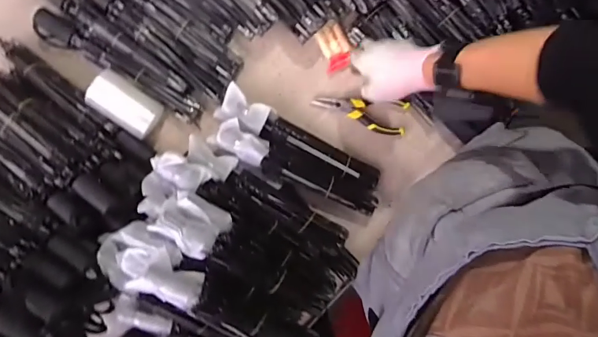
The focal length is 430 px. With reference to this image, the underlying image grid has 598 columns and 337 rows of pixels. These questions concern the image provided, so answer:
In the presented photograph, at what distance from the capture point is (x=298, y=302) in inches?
24.61

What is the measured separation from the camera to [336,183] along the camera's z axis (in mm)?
697

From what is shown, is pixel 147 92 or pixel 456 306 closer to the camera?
pixel 456 306

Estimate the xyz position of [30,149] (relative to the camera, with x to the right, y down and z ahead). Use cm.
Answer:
(-37.9, -2.7, 60.3)

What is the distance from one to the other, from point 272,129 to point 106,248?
0.999 ft

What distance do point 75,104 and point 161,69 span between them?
5.42 inches

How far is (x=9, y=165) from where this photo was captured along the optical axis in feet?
1.980

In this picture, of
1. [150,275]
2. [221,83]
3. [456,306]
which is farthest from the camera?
[221,83]

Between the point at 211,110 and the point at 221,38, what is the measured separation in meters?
0.115

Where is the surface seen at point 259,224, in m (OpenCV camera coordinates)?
(-0.060, 0.085, 0.647)

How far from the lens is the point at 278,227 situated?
2.176 feet

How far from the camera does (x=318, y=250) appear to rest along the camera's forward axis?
26.55 inches

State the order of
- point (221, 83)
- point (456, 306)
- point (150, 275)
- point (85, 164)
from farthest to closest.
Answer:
point (221, 83) → point (85, 164) → point (150, 275) → point (456, 306)

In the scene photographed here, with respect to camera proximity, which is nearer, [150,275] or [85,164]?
[150,275]

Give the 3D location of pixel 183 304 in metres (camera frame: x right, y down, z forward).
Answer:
(-0.156, 0.183, 0.575)

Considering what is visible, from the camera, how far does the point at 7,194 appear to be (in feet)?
1.951

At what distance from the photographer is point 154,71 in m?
0.658

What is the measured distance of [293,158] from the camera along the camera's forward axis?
2.220 feet

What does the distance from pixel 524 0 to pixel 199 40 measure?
0.463 m

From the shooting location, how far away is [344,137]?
710 millimetres

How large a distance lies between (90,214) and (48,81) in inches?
8.55

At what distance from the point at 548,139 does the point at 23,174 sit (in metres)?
0.695

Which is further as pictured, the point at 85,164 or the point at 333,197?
the point at 333,197
